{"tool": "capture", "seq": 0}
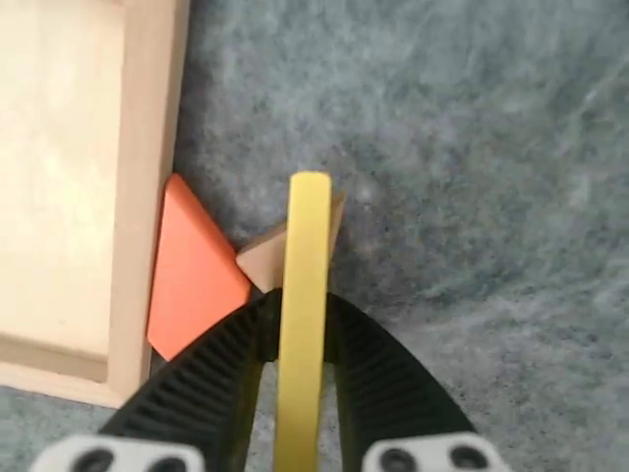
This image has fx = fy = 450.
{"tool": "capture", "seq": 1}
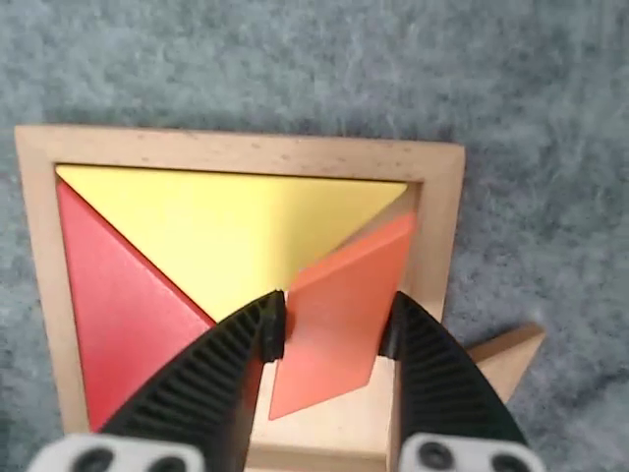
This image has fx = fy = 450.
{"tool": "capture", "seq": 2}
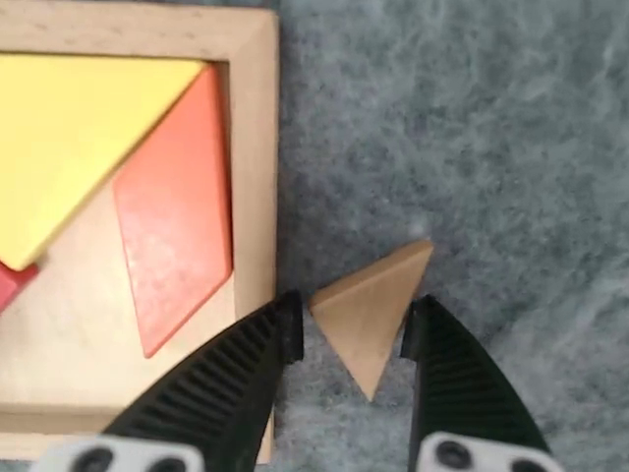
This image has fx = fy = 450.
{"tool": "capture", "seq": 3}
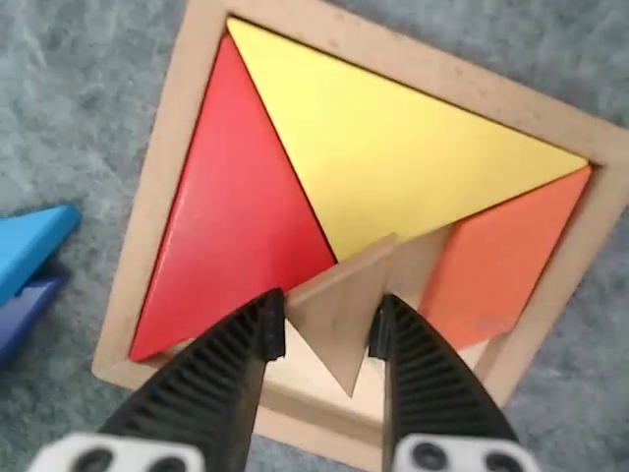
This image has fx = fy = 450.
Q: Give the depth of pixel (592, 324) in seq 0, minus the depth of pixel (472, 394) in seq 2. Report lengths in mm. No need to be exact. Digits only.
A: 43
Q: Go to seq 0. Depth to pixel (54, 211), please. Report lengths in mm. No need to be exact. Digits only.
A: 115
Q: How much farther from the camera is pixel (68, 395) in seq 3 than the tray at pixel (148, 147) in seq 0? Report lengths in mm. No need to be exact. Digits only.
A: 55
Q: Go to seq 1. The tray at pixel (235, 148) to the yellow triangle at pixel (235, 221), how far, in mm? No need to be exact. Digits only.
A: 21
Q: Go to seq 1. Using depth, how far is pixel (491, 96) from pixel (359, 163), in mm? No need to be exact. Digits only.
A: 41
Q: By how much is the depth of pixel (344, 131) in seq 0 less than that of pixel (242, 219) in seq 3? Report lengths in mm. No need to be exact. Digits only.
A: 22
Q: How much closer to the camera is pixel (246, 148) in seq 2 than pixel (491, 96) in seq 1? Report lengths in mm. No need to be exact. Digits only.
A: 21
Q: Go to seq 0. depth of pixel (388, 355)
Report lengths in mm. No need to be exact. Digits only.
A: 101
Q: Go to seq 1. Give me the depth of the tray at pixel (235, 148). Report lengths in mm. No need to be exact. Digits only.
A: 123
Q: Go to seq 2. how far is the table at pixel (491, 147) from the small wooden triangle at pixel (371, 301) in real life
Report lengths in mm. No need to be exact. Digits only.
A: 49
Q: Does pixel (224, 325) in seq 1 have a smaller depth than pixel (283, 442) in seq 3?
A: yes
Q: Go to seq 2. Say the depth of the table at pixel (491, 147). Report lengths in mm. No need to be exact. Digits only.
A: 108
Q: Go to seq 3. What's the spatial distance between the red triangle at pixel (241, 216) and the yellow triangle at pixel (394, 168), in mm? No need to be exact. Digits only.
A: 46
